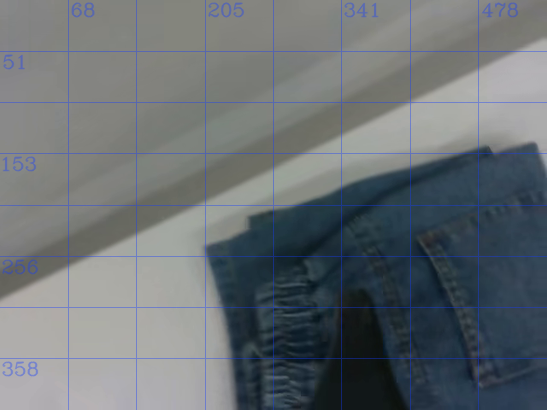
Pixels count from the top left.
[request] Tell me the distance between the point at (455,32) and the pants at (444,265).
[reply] 0.217m
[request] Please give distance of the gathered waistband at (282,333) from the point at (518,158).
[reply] 0.246m
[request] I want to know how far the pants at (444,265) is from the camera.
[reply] 0.425m
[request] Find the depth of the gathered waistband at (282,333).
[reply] 0.432m
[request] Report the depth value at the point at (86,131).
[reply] 0.443m
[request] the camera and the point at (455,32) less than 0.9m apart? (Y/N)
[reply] Y
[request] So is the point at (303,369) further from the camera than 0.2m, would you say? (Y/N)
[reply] Y
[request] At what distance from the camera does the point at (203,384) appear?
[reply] 0.440m
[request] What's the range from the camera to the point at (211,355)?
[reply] 0.444m
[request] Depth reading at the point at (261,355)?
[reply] 0.432m
